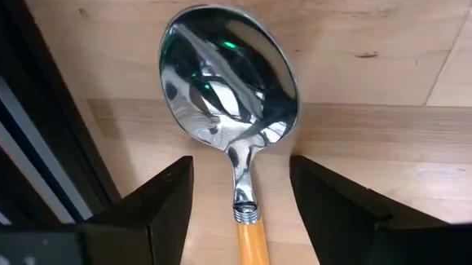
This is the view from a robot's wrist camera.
After mirroring the image left-to-right, which would appear higher, the black frame rail at 30,134 or the spoon at 230,77?
[A] the black frame rail
[B] the spoon
[B]
The arm sets a ruler down so it separates the spoon at 230,77 from the black frame rail at 30,134. Which side of the ruler is the spoon at 230,77 on in the image, right or left?
[A] left
[B] right
[B]
If a person described the black frame rail at 30,134 as being to the left of the spoon at 230,77 here, did they make an error?
[A] no
[B] yes
[A]
